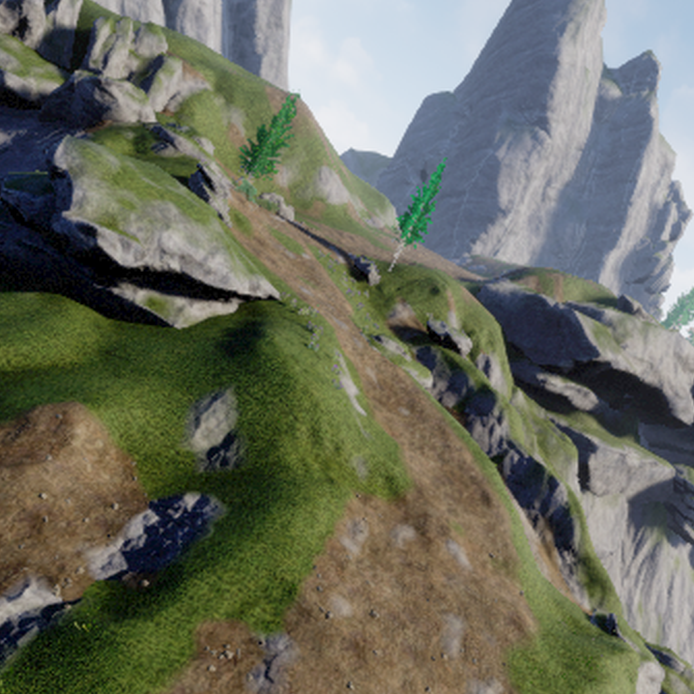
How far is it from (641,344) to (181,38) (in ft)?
190

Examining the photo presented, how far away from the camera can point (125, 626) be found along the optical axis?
18.6 metres

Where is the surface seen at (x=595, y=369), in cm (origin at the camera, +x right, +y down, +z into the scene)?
(2523, 265, 6687)

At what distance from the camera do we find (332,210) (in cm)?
7635

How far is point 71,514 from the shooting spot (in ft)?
76.5

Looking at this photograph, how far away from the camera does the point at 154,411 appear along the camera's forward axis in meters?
29.3

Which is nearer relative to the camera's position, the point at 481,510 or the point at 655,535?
the point at 481,510

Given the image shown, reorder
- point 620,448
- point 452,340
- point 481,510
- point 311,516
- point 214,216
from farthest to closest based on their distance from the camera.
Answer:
1. point 620,448
2. point 452,340
3. point 214,216
4. point 481,510
5. point 311,516

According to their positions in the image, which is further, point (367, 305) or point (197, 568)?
point (367, 305)

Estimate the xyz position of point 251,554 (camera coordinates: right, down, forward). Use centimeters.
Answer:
(-335, 742, 2274)

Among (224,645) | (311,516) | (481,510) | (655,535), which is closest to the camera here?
(224,645)

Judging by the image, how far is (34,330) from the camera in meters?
31.4

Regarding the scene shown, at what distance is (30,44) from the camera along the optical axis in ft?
211

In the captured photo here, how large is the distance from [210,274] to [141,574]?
19069 mm

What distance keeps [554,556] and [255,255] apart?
2856 centimetres

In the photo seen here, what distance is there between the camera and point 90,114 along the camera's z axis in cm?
5562

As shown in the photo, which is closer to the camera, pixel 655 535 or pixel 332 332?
pixel 332 332

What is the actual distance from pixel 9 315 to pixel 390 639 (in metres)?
23.3

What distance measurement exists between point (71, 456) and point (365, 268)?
39.2m

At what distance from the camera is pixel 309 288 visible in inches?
1880

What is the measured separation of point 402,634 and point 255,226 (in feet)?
120

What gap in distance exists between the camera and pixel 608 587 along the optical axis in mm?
41486

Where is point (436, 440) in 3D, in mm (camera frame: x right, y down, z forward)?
(5268, 5605, 38187)
